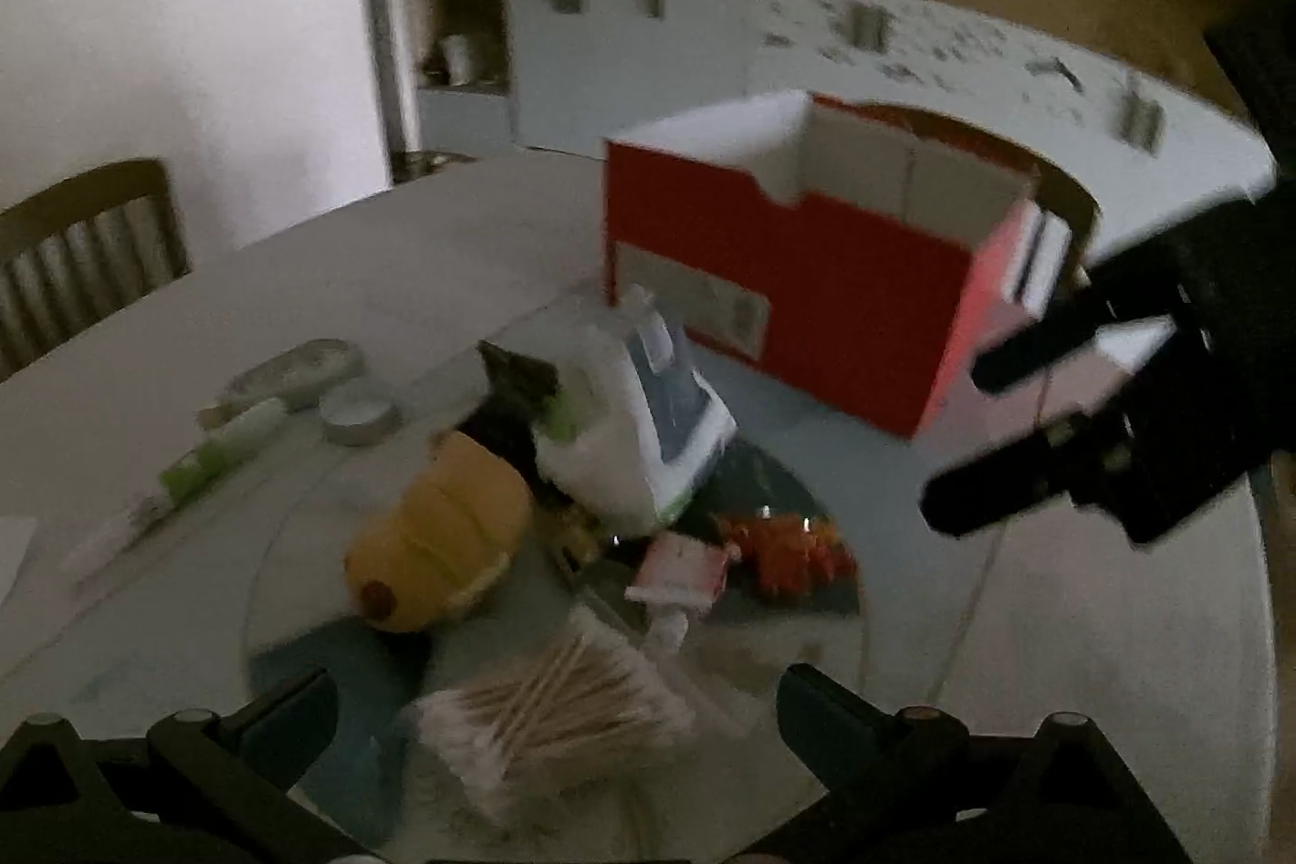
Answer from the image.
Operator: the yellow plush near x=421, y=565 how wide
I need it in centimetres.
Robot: 4.2 cm.
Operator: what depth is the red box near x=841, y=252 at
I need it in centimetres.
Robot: 28.4 cm.
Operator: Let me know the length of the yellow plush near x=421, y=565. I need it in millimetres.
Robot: 75 mm.
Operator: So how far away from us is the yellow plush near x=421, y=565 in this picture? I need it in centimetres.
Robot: 22.2 cm.
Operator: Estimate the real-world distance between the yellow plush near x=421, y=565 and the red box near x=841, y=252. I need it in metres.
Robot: 0.234 m.
